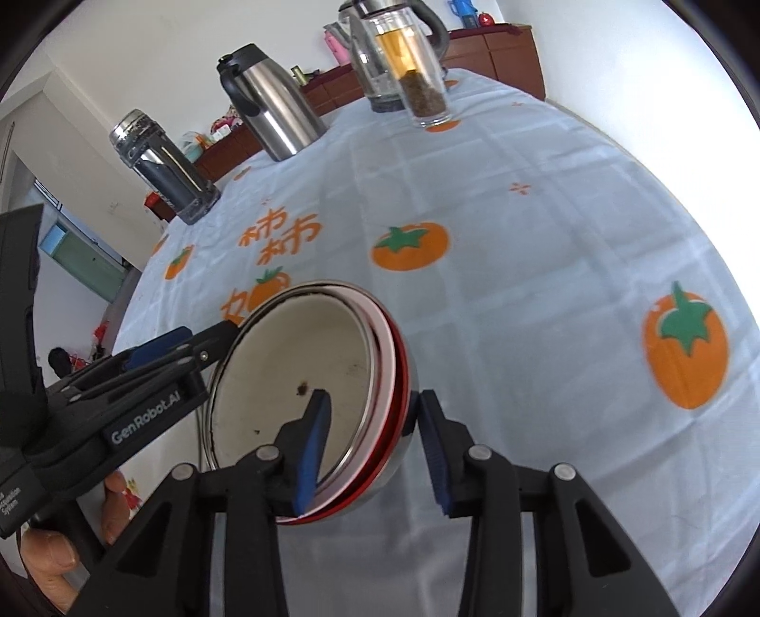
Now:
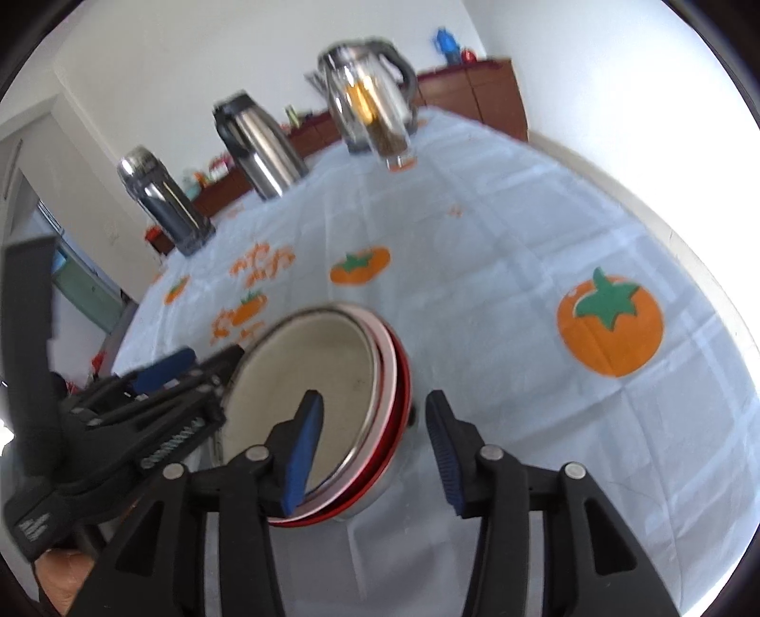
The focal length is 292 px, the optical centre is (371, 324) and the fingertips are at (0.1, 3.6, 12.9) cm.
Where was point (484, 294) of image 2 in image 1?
[570, 300]
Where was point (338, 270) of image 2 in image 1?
[381, 248]
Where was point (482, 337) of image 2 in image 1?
[571, 354]
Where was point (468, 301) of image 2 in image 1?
[554, 306]
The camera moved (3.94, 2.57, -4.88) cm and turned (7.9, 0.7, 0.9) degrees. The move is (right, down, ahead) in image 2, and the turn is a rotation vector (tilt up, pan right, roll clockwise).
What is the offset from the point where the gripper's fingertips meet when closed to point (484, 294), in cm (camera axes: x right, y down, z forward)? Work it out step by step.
In image 1: (570, 300)
Lens distortion: too large to triangulate
Depth ~ 20.2 cm
Right of the camera ~ 8.3 cm
Down from the camera ~ -2.2 cm
Offset = (right, down, depth) - fingertips = (8.3, -2.2, 20.2) - (0.1, 3.6, 12.9) = (8.2, -5.8, 7.3) cm
Between the fingers? no
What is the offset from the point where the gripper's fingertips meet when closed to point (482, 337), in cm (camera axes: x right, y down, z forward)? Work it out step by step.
In image 1: (571, 354)
Lens distortion: too large to triangulate
Depth ~ 18.3 cm
Right of the camera ~ 7.3 cm
Down from the camera ~ 0.8 cm
Offset = (right, down, depth) - fingertips = (7.3, 0.8, 18.3) - (0.1, 3.6, 12.9) = (7.2, -2.8, 5.4) cm
Between the fingers? no
